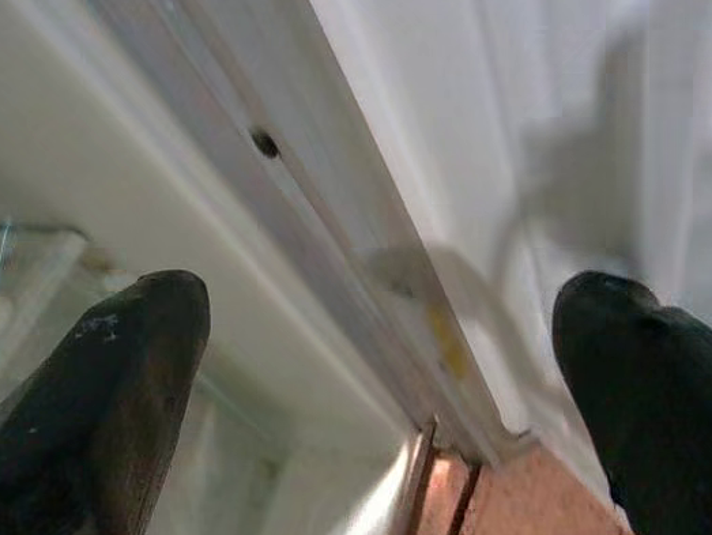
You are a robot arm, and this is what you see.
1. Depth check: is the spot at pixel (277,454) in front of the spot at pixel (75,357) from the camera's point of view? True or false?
false
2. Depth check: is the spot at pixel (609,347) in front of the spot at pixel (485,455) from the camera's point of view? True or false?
true
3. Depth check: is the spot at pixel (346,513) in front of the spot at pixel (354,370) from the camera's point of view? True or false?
false
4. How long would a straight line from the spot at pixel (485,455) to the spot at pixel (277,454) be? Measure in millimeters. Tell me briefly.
147 mm or so.
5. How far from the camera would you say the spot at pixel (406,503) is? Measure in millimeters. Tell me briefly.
Depth: 369 mm.
